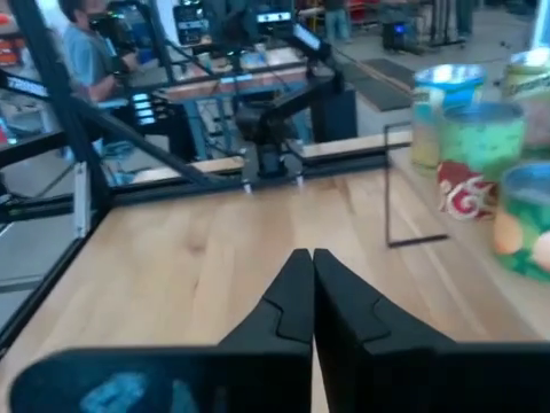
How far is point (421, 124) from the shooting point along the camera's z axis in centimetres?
37.8

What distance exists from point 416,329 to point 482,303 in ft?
1.39

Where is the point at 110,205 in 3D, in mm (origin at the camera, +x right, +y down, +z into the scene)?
(-347, -1, 785)

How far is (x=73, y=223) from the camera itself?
0.72 m

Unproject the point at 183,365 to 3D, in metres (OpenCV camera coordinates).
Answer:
(-0.008, 0.014, 0.034)

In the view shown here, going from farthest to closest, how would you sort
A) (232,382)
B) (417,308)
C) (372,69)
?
(372,69) → (417,308) → (232,382)

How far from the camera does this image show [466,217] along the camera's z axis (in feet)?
1.02

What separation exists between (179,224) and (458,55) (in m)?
4.46

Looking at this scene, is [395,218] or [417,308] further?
[395,218]

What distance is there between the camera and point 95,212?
761 millimetres

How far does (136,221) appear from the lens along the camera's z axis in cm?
72.1

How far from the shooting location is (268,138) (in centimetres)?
75.0

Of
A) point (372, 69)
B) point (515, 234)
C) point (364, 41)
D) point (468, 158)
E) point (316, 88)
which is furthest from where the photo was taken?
point (364, 41)

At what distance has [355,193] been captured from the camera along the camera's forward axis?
0.69 m

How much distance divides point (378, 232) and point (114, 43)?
6.877ft

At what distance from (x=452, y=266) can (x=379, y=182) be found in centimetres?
26.1

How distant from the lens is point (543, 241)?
0.23m

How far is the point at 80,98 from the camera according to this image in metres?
0.69

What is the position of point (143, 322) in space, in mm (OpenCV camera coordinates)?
(-168, 148, 474)

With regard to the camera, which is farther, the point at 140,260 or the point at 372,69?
the point at 372,69

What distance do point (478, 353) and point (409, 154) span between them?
1.442ft

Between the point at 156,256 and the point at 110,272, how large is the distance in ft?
0.24

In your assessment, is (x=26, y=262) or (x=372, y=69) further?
(x=372, y=69)
